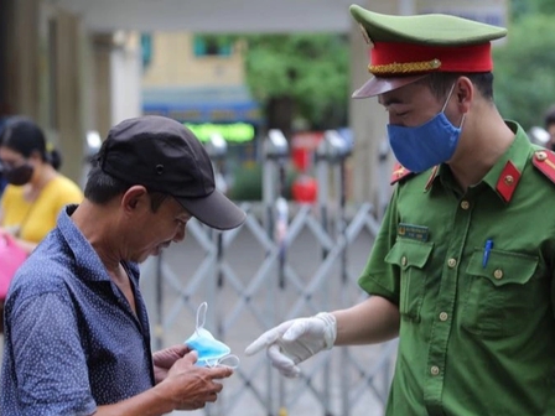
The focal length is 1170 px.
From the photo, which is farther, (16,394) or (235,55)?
(235,55)

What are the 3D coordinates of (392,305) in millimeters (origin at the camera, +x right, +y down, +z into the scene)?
(305, 259, 3104)

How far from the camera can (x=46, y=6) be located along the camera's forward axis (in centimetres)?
1939

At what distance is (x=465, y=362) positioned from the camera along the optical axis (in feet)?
8.84

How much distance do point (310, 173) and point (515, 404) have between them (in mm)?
23288

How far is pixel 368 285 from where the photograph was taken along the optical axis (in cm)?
313

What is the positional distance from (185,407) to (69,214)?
1.62 feet

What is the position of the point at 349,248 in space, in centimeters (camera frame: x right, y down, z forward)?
(48, 27, 773)

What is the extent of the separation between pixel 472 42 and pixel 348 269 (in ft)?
15.8

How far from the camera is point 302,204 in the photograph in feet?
24.4

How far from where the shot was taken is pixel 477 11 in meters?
12.9

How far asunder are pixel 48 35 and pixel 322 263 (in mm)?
14197

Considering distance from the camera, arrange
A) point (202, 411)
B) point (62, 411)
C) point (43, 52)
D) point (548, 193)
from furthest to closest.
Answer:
1. point (43, 52)
2. point (202, 411)
3. point (548, 193)
4. point (62, 411)

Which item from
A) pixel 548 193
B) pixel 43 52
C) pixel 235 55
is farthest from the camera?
pixel 235 55

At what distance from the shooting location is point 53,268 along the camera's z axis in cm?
231

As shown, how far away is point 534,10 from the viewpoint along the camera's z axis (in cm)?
4822

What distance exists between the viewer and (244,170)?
1120 inches

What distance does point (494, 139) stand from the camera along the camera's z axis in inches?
108

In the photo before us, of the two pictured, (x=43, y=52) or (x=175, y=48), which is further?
(x=175, y=48)

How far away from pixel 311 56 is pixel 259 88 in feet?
7.76

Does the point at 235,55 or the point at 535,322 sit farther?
the point at 235,55

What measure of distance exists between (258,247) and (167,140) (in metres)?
14.3

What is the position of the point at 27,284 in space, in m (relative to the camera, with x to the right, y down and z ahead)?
(-0.48, 0.15, 2.27)
